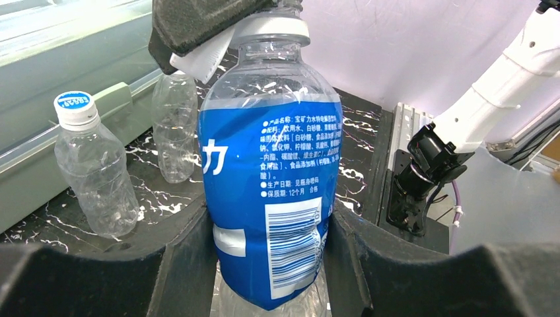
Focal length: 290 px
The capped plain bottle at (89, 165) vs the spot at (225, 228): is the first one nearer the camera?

Nope.

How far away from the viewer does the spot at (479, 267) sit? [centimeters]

Approximately 3.8 centimeters.

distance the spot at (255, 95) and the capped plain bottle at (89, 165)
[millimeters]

Approximately 253 millimeters.

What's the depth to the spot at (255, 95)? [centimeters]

Approximately 9.1 centimeters.

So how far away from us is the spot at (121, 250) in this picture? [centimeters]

Approximately 7.0 centimeters.

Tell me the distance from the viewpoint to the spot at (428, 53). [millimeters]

Approximately 648 millimeters.

